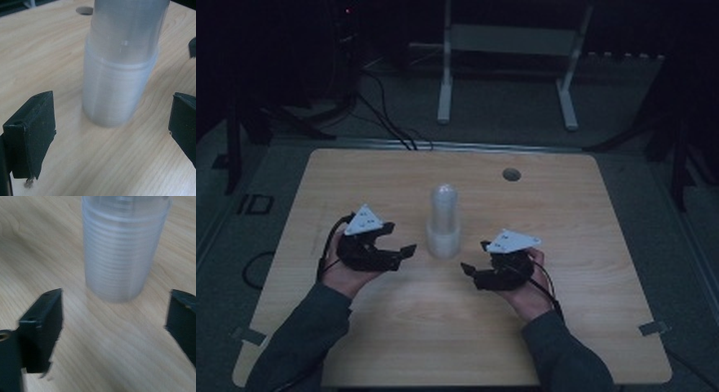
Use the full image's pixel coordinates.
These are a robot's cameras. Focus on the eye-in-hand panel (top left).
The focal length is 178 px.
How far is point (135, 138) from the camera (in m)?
0.217
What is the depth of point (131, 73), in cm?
15.5
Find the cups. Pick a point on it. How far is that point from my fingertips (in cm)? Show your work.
Where the fingertips would meet: pixel (111, 109), depth ~ 11.4 cm
Cups: pixel (119, 73), depth ~ 15.4 cm
Forward = object depth - fingertip depth = 15.4 - 11.4 = 4.0 cm
Right of the fingertips ~ 1.1 cm
Down from the fingertips ~ -2.9 cm
Distance = sqrt(forward**2 + right**2 + down**2) = sqrt(4.0**2 + 1.1**2 + (-2.9)**2) = 5.1 cm
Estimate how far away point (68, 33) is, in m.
0.359
